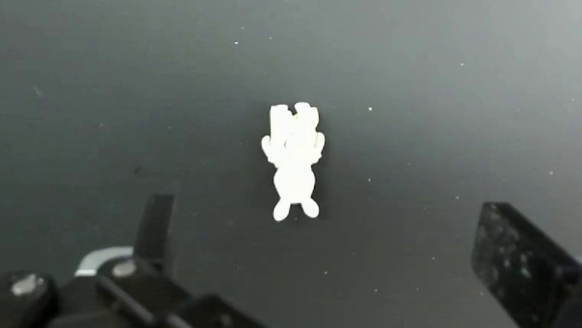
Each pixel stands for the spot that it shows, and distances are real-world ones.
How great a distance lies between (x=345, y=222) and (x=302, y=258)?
52 millimetres

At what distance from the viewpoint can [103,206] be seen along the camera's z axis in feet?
1.704

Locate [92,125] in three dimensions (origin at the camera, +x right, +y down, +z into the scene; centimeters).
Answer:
(-18.2, -3.6, 49.7)

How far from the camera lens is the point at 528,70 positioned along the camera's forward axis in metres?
0.444

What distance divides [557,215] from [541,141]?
2.49 inches

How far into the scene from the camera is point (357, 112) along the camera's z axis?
466mm

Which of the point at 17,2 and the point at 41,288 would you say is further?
the point at 17,2

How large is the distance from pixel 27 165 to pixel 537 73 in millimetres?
449

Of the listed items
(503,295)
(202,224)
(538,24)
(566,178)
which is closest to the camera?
(503,295)

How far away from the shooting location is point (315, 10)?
0.448 meters

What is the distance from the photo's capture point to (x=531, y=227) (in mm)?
149

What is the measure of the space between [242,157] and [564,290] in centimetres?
37.5

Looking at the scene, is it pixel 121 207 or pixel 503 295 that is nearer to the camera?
pixel 503 295

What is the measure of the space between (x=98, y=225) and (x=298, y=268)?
0.642 feet

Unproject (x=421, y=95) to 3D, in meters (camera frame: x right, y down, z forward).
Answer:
(0.101, -0.054, 0.457)

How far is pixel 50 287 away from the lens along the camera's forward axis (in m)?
0.104

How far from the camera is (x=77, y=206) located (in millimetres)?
523

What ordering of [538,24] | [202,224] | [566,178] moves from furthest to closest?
[202,224], [566,178], [538,24]

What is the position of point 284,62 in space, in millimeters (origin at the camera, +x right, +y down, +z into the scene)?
(-6, -84, 462)

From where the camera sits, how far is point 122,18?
0.467 m

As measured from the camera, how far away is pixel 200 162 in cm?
49.5

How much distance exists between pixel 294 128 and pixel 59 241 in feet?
0.879

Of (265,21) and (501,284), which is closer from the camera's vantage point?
(501,284)
